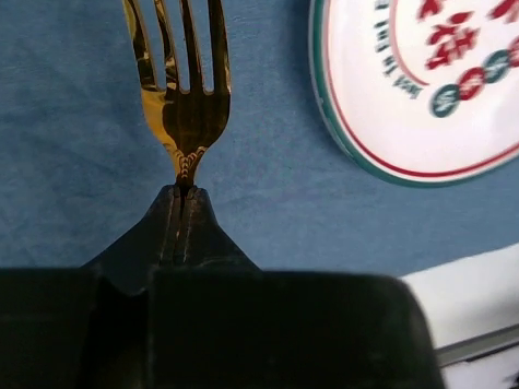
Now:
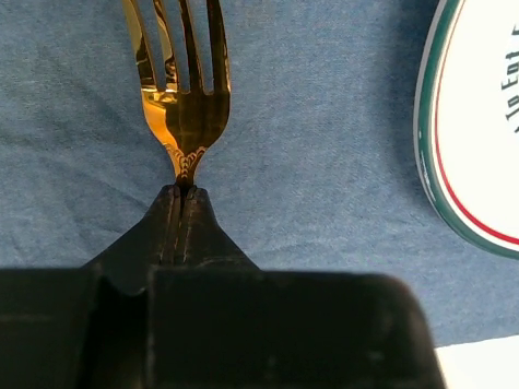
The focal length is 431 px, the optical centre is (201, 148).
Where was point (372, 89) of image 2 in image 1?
[281, 57]
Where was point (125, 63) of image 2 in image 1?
[86, 49]
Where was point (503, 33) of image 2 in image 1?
[368, 9]
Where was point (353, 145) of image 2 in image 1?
[273, 105]
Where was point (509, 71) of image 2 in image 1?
[380, 37]
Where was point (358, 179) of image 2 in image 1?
[282, 134]
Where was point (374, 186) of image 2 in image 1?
[296, 139]
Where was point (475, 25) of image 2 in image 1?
[348, 3]
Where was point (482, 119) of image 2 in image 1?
[368, 77]
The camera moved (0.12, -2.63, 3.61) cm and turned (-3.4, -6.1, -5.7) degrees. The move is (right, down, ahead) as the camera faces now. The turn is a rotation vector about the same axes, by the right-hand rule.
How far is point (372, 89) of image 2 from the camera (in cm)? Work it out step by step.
Match in image 1: (281, 57)
Lens distortion: small
With the camera's turn undone = (281, 57) rotated by (3.4, 6.1, 5.7) degrees = (341, 38)
Disparity in y = 38 − 89 = -51 px
Pixels from centre = 38 − 148 = -110 px
Depth = (focal length × move down − pixels from centre × move ahead) / disparity = (431 × (-2.63) − (-110) × 3.61) / (-51) = (-1133.53 − (-397.1)) / (-51) = -736.43 / (-51) = 14.4 cm
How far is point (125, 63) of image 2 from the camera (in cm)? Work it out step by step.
Match in image 1: (86, 49)
Lens distortion: small
With the camera's turn undone = (86, 49) rotated by (3.4, 6.1, 5.7) degrees = (144, 15)
Disparity in y = 15 − 63 = -48 px
Pixels from centre = 15 − 148 = -133 px
Depth = (focal length × move down − pixels from centre × move ahead) / disparity = (431 × (-2.63) − (-133) × 3.61) / (-48) = (-1133.53 − (-480.13)) / (-48) = -653.4 / (-48) = 13.6 cm
